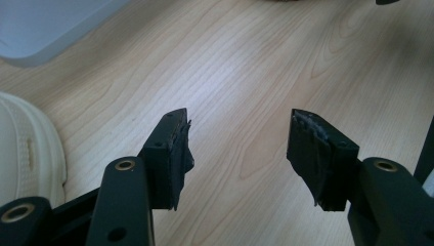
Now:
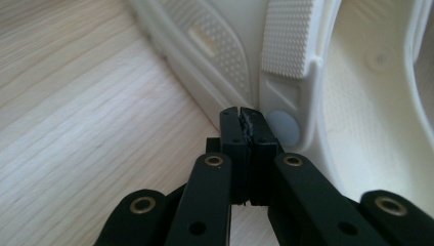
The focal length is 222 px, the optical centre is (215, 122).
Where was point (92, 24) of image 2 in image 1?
[83, 107]
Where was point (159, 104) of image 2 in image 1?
hidden
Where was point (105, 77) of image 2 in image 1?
[95, 146]
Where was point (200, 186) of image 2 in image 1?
on the gripper
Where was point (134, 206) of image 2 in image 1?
on the gripper
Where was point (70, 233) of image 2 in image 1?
out of view
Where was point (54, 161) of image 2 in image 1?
hidden
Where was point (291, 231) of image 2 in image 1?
on the gripper
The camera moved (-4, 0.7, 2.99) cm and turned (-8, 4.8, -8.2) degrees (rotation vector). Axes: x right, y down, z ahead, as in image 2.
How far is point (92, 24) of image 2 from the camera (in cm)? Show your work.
In image 1: (83, 107)
Lens distortion: small
Corrected for the turn = (83, 107) rotated by (8, -4.8, 8.2) degrees = (59, 52)
Parallax in x = 59 - 92 = -33 px
Pixels from centre = 59 - 215 = -156 px
Depth = (focal length * move right - pixels from centre * move ahead) / parallax = (222 * (-4) - (-156) * 2.99) / (-33) = (-888 - (-466.44)) / (-33) = -421.56 / (-33) = 12.8 cm
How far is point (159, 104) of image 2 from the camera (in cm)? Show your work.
In image 1: hidden, so can't triangulate
Depth by eye ~ 13.0 cm
